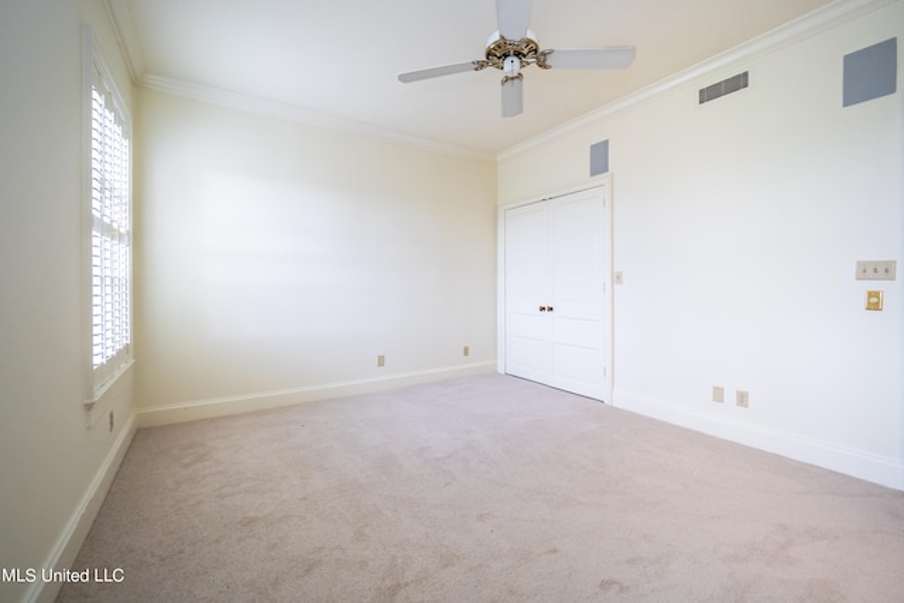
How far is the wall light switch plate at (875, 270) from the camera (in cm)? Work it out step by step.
Edges: (855, 270), (896, 270)
Physical size ≈ 23.8 cm
Size in pixels = 896 − 855 = 41 px
Focal length ≈ 400 px
Distance = focal length × physical size / size in pixels = 400 × 23.8 / 41 = 232.2 cm
